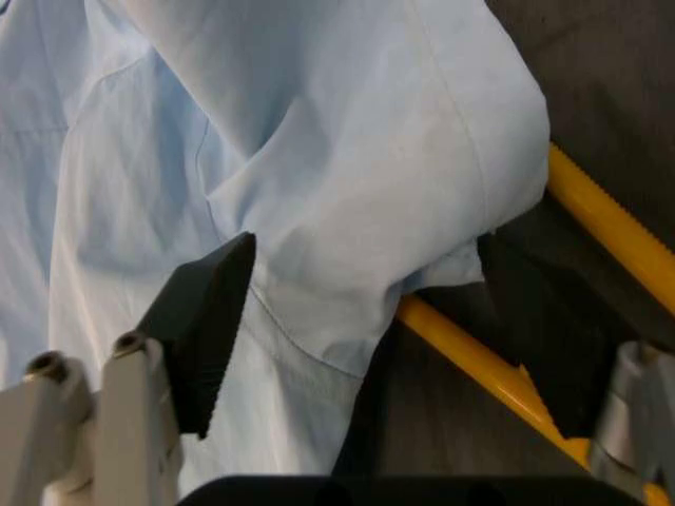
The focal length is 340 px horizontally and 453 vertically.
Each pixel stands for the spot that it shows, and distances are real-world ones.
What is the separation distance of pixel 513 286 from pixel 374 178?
60 mm

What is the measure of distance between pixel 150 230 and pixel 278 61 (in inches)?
3.93

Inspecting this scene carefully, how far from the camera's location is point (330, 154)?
0.530 feet

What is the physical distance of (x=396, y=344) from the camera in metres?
0.167

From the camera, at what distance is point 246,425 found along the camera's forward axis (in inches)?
6.59

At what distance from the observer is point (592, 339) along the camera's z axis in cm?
8.4

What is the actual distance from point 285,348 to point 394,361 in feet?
0.174

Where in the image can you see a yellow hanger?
(475, 364)

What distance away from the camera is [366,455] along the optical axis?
6.47 inches

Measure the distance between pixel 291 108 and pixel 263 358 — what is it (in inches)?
3.67

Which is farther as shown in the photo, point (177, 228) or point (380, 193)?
point (177, 228)

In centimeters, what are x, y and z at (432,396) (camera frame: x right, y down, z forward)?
(4.5, 4.9, 15.6)

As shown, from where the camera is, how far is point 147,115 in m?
0.199

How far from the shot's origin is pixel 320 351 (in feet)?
0.535

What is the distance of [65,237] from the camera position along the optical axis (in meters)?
0.193

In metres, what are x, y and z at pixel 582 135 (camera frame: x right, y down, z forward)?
(0.107, -0.038, 0.146)
